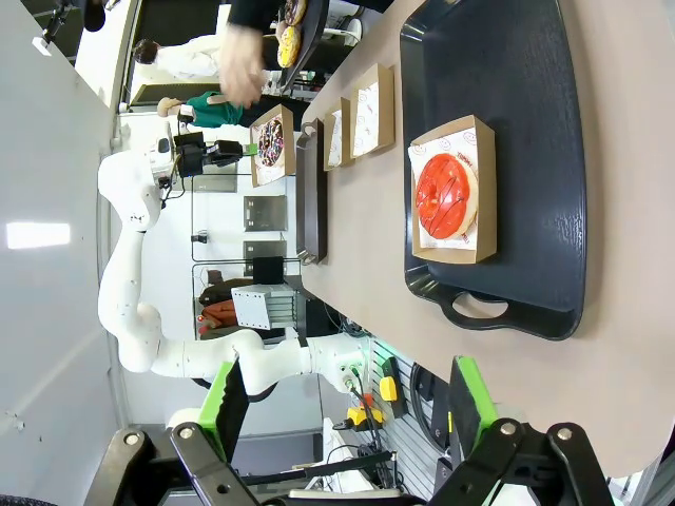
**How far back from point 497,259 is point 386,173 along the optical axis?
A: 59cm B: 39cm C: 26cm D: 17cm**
C

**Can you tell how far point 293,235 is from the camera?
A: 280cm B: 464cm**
B

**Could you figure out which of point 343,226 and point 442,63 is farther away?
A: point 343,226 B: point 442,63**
A

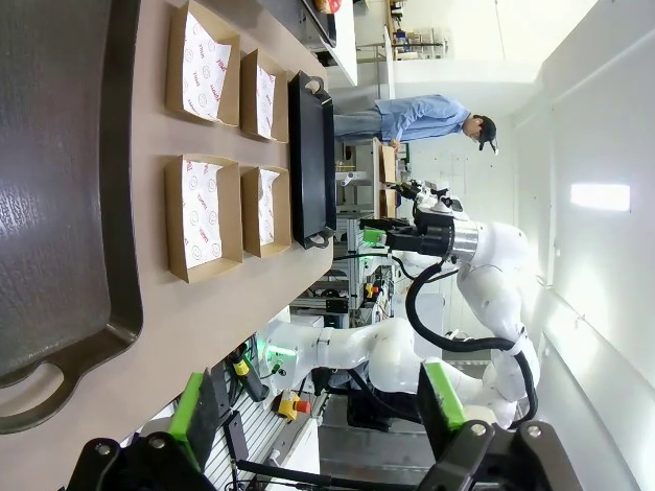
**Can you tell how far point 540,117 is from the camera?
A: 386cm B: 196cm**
A

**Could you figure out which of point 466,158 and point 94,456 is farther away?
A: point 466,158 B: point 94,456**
A

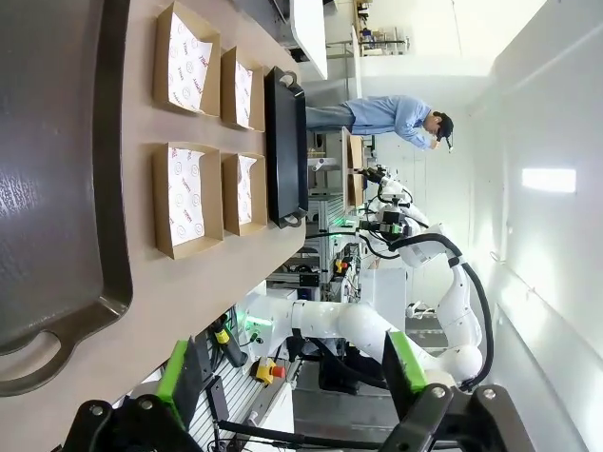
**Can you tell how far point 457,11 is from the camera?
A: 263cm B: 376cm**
B

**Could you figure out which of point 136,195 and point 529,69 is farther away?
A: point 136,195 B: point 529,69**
B

